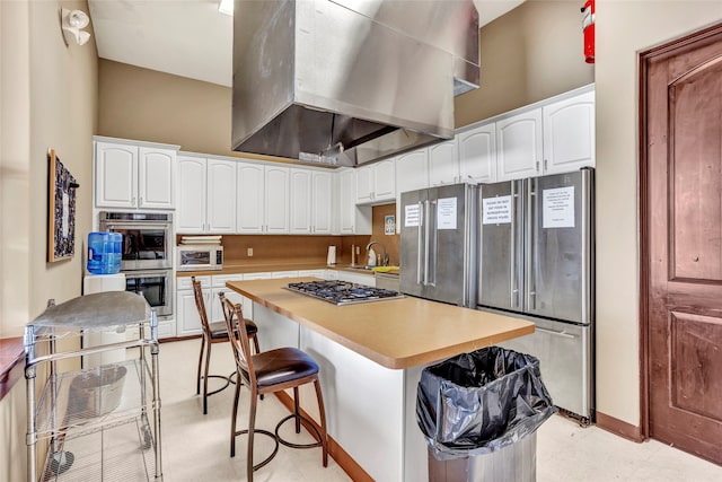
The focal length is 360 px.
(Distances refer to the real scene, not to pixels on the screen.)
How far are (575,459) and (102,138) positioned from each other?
507cm

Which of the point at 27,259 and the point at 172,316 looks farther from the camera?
the point at 172,316

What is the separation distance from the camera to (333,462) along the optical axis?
2.01 meters

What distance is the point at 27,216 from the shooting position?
60.0 inches

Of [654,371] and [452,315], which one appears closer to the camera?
[452,315]

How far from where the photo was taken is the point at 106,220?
12.9 ft

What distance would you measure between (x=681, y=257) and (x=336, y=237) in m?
4.71

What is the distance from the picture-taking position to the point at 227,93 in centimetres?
522

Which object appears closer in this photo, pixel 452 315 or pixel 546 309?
pixel 452 315

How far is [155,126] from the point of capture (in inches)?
187

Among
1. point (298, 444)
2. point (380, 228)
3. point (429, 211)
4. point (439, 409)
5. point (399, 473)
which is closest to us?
point (439, 409)

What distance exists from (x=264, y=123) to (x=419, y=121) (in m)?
0.79

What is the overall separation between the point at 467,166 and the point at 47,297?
3242 mm

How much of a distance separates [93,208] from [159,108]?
169 cm

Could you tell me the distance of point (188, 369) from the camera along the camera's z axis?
11.5ft

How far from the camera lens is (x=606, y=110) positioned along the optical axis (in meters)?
2.38

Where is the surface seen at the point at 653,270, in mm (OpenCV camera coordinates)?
(1821, 182, 2229)

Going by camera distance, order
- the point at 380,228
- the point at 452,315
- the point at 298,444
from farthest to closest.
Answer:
the point at 380,228 > the point at 298,444 > the point at 452,315

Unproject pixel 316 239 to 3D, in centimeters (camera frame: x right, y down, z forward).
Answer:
(-75, -2, 601)

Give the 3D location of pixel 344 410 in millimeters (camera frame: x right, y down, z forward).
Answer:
(-86, 888, 1880)

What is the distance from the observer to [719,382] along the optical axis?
1.99 metres

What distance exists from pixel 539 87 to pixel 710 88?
1.56 m

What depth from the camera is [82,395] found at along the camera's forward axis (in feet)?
5.50
